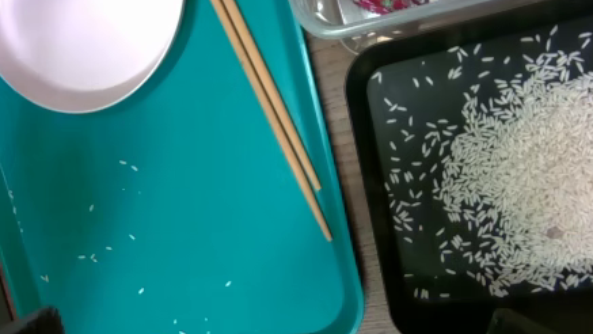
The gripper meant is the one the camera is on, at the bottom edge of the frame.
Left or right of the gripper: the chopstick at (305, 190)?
right

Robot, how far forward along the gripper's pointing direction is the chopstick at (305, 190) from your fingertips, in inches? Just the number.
8.0

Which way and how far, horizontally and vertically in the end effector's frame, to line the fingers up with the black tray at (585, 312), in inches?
7.5 right; 4.7 down

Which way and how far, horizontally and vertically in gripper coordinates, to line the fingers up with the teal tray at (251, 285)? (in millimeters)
17 left; 147 down

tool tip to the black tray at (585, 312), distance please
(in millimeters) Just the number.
264

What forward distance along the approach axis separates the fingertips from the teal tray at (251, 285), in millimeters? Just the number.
196

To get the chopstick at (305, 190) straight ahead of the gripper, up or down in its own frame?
down

